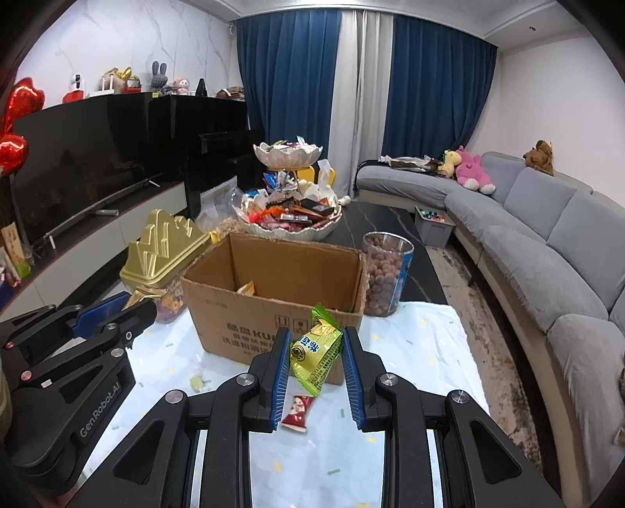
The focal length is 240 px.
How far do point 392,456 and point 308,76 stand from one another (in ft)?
9.222

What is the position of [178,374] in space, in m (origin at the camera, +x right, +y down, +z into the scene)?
(-0.219, 0.166, 0.311)

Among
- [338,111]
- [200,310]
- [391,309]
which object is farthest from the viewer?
[338,111]

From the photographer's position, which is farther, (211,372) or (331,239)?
(331,239)

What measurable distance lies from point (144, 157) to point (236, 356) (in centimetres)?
181.6

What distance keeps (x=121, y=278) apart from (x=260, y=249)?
291 mm

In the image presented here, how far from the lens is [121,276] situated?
13.84 inches

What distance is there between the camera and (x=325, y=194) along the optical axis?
849 millimetres

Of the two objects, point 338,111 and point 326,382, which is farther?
point 338,111

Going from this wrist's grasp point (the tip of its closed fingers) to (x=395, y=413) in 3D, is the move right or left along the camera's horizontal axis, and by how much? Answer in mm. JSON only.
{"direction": "right", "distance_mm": 22}

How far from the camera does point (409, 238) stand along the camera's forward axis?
0.797m

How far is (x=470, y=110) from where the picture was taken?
182.1cm

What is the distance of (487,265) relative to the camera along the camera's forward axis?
104.4cm

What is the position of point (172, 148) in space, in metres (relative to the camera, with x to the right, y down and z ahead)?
(-1.102, -0.924, 1.431)

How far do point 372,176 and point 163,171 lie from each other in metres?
1.705

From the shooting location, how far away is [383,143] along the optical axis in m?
2.306

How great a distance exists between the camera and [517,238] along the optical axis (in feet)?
2.810

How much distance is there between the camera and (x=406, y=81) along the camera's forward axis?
72.56 inches

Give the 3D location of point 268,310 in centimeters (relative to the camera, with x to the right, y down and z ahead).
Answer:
(-5.4, 4.7, 26.4)

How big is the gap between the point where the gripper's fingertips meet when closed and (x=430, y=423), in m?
0.079

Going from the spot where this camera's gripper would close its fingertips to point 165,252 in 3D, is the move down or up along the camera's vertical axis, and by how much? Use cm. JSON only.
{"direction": "up", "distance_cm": 6.8}

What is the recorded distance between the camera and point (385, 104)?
2069mm

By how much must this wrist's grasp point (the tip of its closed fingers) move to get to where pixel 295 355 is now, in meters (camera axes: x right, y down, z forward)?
(-0.011, 0.005, -0.018)

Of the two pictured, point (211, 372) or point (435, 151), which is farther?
point (435, 151)

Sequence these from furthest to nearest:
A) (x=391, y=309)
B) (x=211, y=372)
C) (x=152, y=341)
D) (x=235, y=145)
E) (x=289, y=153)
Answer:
(x=235, y=145), (x=289, y=153), (x=391, y=309), (x=152, y=341), (x=211, y=372)

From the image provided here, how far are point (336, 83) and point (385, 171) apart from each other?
1.192 m

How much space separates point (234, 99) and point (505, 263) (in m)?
2.845
